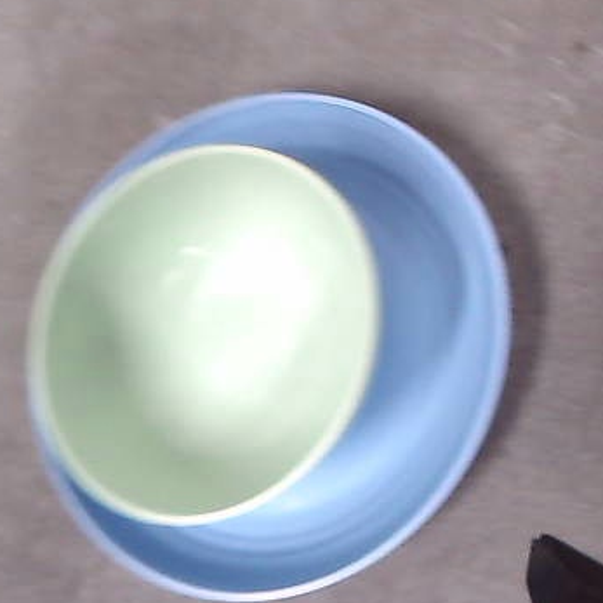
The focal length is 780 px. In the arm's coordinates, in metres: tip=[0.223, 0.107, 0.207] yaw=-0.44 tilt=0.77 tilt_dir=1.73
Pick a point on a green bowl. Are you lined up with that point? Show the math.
Green bowl: pixel (204, 325)
Where the gripper would land, going straight down: (483, 567)
Gap right in the image ≈ -0.107 m
Gap up in the image ≈ 0.101 m
Image right, in the arm's axes = (cos(yaw), sin(yaw)) = (cos(-0.44), sin(-0.44)) = (0.905, -0.426)
Image up, in the arm's axes = (-sin(yaw), cos(yaw)) = (0.426, 0.905)
Move = gap right × image right + gap up × image up = -0.107 × (0.905, -0.426) + 0.101 × (0.426, 0.905) = (-0.054, 0.137) m
Target = tip + move = (0.223, 0.107) + (-0.054, 0.137) = (0.169, 0.244) m
Distance to move = √((-0.054)² + 0.137²) = 0.147 m
Lined up (within 0.02 m)? 0.147 ≥ 0.02, so no
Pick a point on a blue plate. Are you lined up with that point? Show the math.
Blue plate: pixel (409, 445)
Where the gripper would land, going straight down: (483, 567)
Gap right in the image ≈ -0.022 m
Gap up in the image ≈ 0.044 m
Image right, in the arm's axes = (cos(yaw), sin(yaw)) = (cos(-0.44), sin(-0.44)) = (0.905, -0.426)
Image up, in the arm's axes = (-sin(yaw), cos(yaw)) = (0.426, 0.905)
Move = gap right × image right + gap up × image up = -0.022 × (0.905, -0.426) + 0.044 × (0.426, 0.905) = (-0.001, 0.049) m
Target = tip + move = (0.223, 0.107) + (-0.001, 0.049) = (0.222, 0.156) m
Distance to move = √((-0.001)² + 0.049²) = 0.049 m
Lined up (within 0.02 m)? 0.049 ≥ 0.02, so no
